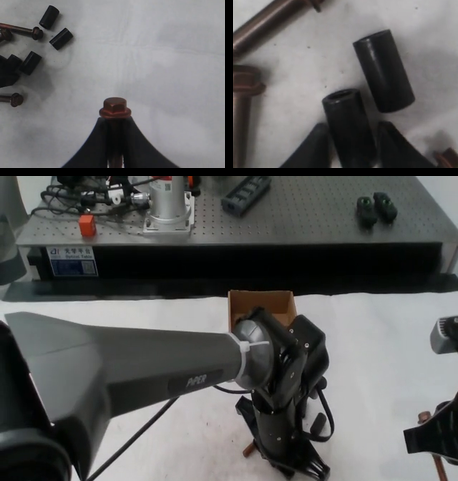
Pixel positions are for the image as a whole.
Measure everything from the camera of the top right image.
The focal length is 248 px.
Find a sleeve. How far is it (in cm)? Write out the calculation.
Pixel: (346, 134)
Endpoints: (331, 137), (369, 125)
Size in pixels = √((369 − 331)² + (137 − 125)²) = 40 px
True size ≈ 1.8 cm
Distance = focal length × true size / size in pixels = 248 × 1.8 / 40 = 11.2 cm
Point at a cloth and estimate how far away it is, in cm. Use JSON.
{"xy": [452, 36], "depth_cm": 12.3}
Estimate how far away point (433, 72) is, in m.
0.124
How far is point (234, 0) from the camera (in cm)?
10.6
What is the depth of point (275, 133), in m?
0.118
